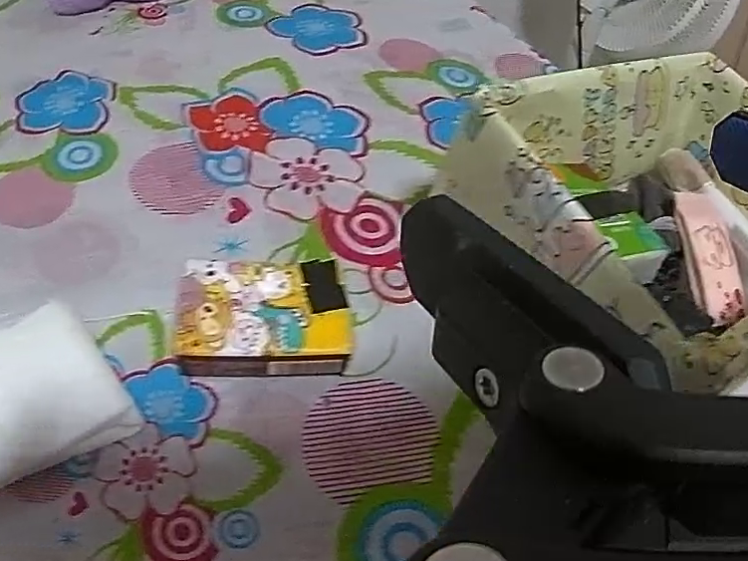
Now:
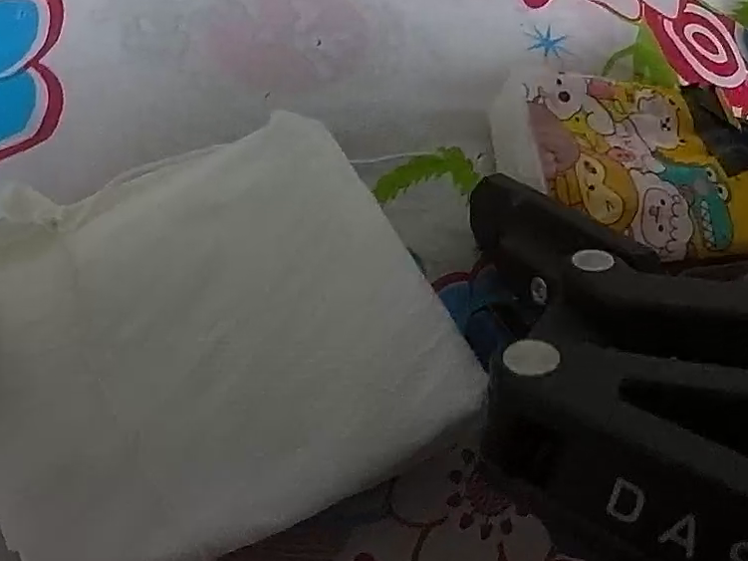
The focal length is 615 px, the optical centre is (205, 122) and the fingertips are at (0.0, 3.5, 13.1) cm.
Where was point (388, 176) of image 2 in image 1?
[114, 325]
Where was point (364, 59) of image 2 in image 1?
[114, 265]
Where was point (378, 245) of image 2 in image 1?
[82, 353]
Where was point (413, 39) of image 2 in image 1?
[144, 253]
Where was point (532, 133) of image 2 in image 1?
[178, 293]
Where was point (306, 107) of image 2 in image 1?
[71, 294]
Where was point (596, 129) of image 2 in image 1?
[227, 289]
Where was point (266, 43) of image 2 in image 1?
[64, 259]
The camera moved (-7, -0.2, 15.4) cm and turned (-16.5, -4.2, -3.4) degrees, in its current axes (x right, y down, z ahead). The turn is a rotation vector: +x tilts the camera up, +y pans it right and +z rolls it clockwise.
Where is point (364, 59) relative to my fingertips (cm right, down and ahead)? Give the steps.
Same point in image 1: (114, 265)
Lens distortion: small
Corrected for the turn = (114, 265) rotated by (16.5, 4.2, 3.4) degrees = (159, 81)
Shift in x = 159 - 364 = -205 px
Pixels from centre = 159 - 205 = -46 px
Depth = (focal length * move right - pixels from centre * move ahead) / shift = (615 * (-7) - (-46) * 15.4) / (-205) = (-4305 - (-708.4)) / (-205) = -3596.6 / (-205) = 17.5 cm
Right of the camera = (x - centre x) * depth / focal length = (364 - 205) * 17.5 / 615 = 4.5 cm
Down from the camera = (y - centre y) * depth / focal length = (59 - 122) * 17.5 / 615 = -1.8 cm
From the fingertips = (right, down, depth) - fingertips = (4.5, -1.8, 17.5) - (0.0, 3.5, 13.1) = (4.5, -5.3, 4.4) cm
Between the fingers? no
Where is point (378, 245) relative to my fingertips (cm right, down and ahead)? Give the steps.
Same point in image 1: (82, 353)
Lens distortion: too large to triangulate
Estimated depth: about 11.1 cm
Right of the camera: about 3.3 cm
Down from the camera: about 2.3 cm
From the fingertips = (right, down, depth) - fingertips = (3.3, 2.3, 11.1) - (0.0, 3.5, 13.1) = (3.3, -1.2, -2.0) cm
Between the fingers? maybe
